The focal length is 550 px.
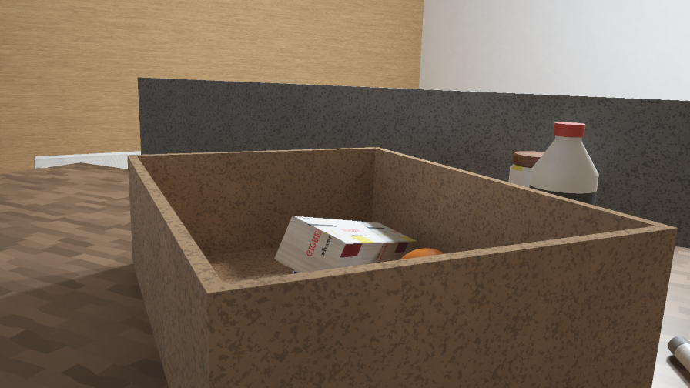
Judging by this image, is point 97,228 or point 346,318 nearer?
point 346,318

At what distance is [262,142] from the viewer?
1226 millimetres

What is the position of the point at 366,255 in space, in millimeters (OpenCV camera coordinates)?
(18, 52, 460)

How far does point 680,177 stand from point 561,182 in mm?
451

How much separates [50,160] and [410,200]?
1425mm

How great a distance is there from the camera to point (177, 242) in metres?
0.294

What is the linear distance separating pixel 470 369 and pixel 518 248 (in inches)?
2.80

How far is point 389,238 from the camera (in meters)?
0.524

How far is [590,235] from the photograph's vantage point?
1.083 ft

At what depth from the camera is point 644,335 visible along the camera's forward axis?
36.3 centimetres

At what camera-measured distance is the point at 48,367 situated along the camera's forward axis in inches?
15.41

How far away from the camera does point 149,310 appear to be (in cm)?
46.7

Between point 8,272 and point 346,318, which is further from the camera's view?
point 8,272

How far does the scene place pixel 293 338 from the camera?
249 mm

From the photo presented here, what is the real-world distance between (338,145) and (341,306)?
899 millimetres

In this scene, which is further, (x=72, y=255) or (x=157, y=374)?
(x=72, y=255)

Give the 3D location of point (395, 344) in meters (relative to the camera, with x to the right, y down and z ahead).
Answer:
(0.025, 0.075, 0.275)

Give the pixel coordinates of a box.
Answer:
(339, 244)
